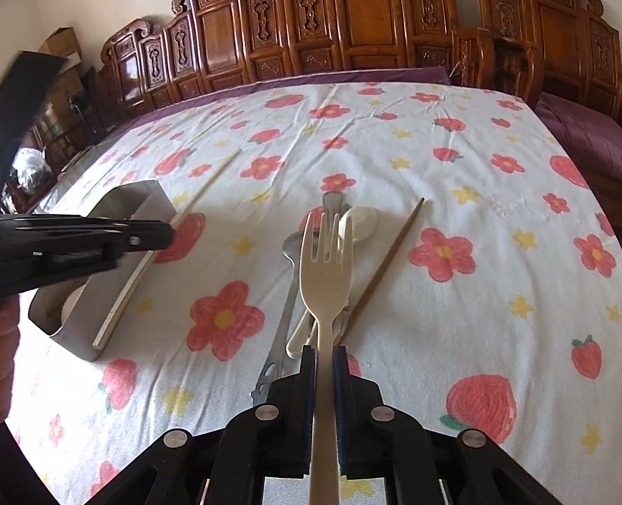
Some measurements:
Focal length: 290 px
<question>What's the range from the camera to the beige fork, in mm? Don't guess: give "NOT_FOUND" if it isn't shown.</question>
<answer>152</answer>
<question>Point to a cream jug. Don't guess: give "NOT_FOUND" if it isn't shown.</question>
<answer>NOT_FOUND</answer>
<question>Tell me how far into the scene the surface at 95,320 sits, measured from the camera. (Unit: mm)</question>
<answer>212</answer>
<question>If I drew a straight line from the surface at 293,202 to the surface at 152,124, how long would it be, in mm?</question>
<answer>692</answer>
